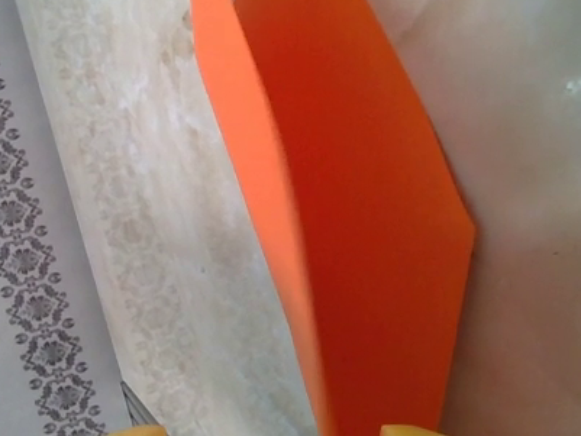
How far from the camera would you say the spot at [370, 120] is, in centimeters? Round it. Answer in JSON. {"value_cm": 13}
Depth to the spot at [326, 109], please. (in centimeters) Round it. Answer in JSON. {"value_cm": 14}
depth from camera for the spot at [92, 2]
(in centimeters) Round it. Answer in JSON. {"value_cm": 33}
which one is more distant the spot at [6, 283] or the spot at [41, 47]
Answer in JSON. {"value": "spot at [6, 283]"}
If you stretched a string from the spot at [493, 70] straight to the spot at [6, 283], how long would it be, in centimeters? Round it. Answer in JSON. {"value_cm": 65}
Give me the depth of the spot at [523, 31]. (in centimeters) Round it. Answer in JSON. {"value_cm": 9}
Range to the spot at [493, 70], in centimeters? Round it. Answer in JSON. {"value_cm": 10}
